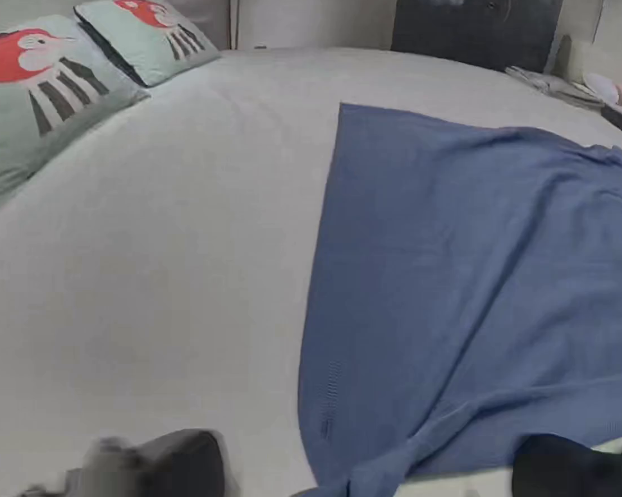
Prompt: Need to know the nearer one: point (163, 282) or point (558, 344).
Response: Point (558, 344)

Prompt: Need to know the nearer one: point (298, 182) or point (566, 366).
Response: Point (566, 366)

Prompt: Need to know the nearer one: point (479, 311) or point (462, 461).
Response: Point (462, 461)

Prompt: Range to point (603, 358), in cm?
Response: Approximately 14 cm

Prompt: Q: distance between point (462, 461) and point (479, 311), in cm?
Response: Approximately 9 cm

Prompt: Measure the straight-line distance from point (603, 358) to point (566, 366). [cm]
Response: Approximately 4 cm

